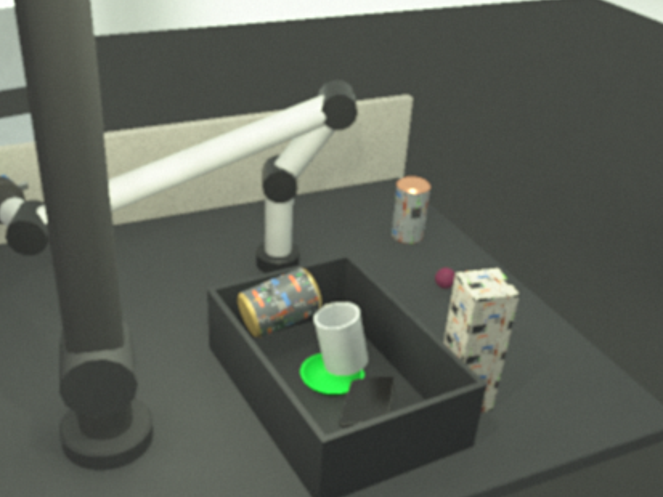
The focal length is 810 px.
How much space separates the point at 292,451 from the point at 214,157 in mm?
508

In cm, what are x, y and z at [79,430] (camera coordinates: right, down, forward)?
(-35.0, 25.5, 111.0)

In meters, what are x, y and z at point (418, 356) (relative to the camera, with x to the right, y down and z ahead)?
(0.135, 0.169, 1.247)

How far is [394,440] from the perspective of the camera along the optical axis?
3.520ft

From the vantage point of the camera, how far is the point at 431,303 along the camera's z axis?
1491 millimetres

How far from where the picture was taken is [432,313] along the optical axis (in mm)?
1465

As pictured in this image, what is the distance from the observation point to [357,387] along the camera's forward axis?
3.970ft

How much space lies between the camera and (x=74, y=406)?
40.75 inches

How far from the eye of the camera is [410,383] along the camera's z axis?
4.217 ft

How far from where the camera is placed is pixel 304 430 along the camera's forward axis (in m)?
1.05

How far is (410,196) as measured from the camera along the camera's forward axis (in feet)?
5.30

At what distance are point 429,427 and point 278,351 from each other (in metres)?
0.34

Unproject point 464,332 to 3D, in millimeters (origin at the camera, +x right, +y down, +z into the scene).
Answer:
(192, 122, 1162)

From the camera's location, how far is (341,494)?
1.07 m
